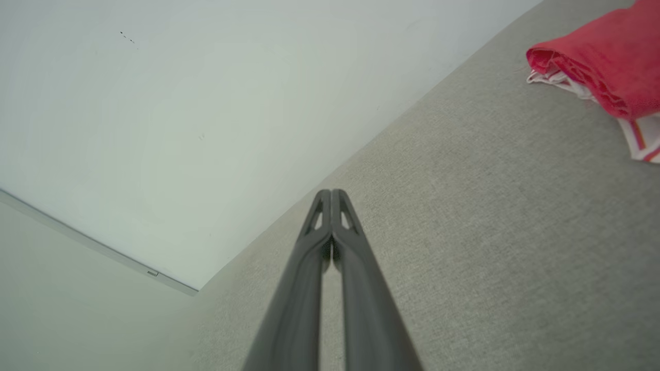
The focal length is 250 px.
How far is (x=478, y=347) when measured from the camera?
15.2cm

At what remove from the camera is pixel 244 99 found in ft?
2.04

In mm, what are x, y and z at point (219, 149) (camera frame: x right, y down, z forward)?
(-300, -88, 693)

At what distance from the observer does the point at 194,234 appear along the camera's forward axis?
0.86 meters

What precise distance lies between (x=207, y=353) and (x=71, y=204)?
81.5cm

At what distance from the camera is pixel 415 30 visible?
536mm

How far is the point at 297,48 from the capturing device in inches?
21.97

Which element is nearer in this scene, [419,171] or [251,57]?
[419,171]

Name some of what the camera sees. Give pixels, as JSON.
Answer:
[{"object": "garment", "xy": [608, 56]}]

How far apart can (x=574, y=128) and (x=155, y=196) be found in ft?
3.12

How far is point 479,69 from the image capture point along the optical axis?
34.4cm

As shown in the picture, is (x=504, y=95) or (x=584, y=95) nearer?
(x=584, y=95)

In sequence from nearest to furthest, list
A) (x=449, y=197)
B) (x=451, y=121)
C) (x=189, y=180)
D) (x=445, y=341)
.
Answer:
(x=445, y=341) → (x=449, y=197) → (x=451, y=121) → (x=189, y=180)

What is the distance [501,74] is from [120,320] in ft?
4.08

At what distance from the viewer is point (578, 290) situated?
0.440ft

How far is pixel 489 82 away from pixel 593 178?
188mm

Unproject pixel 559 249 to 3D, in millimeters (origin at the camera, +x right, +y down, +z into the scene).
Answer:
(144, 43, 151)

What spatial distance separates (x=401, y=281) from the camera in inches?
8.52
